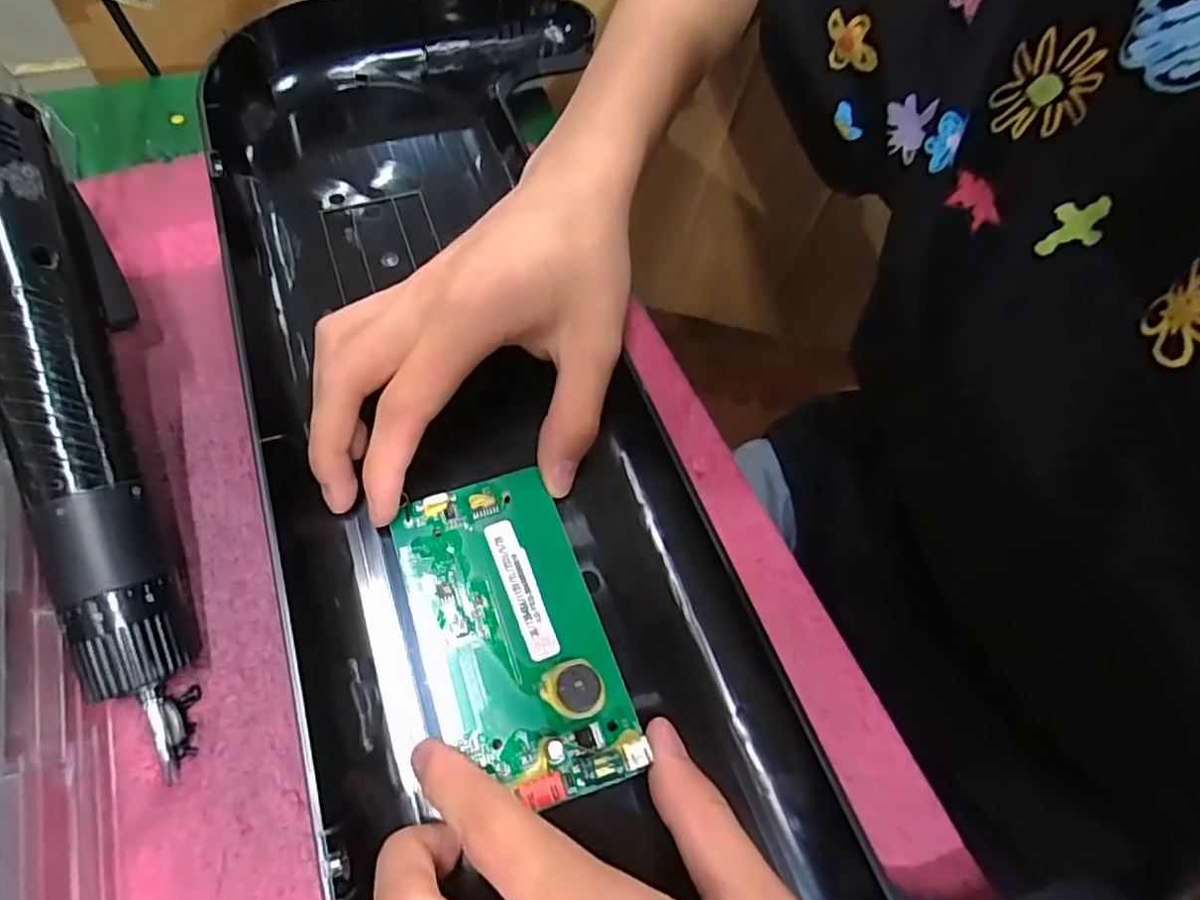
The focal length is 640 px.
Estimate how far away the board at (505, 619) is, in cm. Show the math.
Edges: (441, 493), (563, 803)
Physical size ~ 11.2 cm
Size in pixels = sqrt((563 - 441)**2 + (803 - 493)**2) = 333 px
Distance = focal length * physical size / size in pixels = 640 * 11.2 / 333 = 21.5 cm
